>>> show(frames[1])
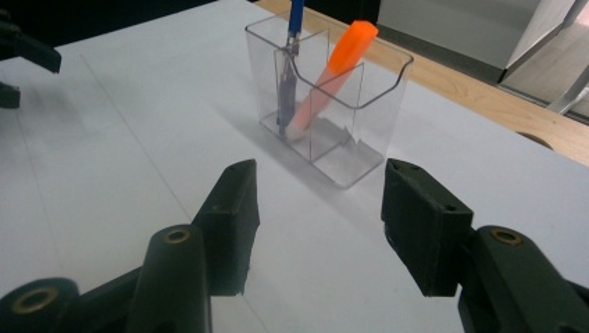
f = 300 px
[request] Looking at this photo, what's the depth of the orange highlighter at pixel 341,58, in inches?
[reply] Around 9.0 inches
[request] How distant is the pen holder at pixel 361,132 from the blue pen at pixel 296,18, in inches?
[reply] Around 4.9 inches
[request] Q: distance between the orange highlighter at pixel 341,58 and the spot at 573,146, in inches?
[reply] Around 11.0 inches
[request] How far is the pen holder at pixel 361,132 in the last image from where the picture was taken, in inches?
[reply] Around 8.6 inches
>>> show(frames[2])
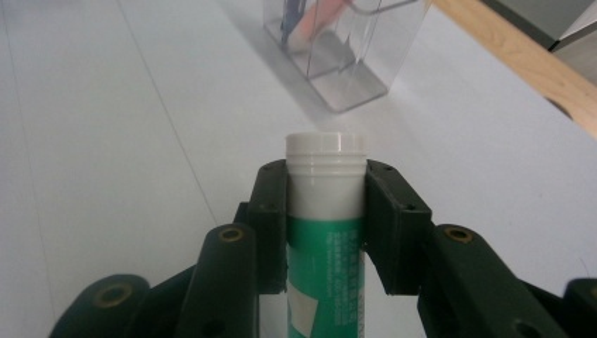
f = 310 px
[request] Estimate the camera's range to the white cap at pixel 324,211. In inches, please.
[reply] Around 3.5 inches
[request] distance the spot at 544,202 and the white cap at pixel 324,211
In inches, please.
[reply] Around 8.4 inches
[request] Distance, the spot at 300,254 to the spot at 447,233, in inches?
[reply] Around 1.6 inches
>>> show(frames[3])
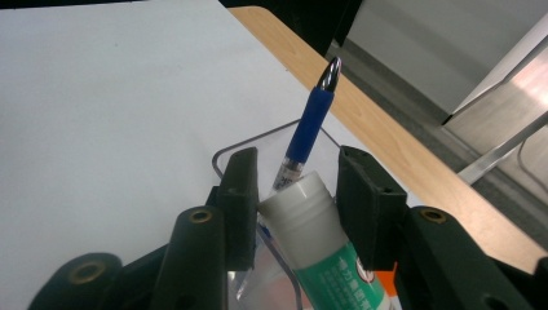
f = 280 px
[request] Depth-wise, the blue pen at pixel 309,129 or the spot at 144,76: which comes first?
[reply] The blue pen at pixel 309,129
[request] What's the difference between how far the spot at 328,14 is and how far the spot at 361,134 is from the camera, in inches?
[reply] Around 32.5 inches
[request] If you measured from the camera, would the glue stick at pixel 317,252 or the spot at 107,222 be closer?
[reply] The glue stick at pixel 317,252
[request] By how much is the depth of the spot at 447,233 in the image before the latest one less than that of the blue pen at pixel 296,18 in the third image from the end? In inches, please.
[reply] 7.7 inches
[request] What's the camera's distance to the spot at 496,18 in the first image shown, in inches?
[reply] Around 53.5 inches
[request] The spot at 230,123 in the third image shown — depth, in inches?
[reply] Around 10.8 inches
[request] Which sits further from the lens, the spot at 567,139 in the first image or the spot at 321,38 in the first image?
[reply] The spot at 567,139 in the first image
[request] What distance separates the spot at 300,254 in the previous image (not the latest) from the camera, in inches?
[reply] Around 3.6 inches
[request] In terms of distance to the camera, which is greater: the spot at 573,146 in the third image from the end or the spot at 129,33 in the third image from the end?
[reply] The spot at 129,33 in the third image from the end
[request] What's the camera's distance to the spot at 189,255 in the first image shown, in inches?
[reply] Around 2.4 inches
